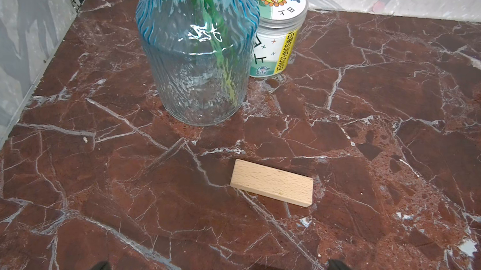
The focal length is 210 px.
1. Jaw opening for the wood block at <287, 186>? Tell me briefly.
1.2 in or so.
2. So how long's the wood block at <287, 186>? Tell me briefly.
3.5 in end to end.
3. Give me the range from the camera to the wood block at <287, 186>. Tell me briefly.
Maybe 9.4 in.
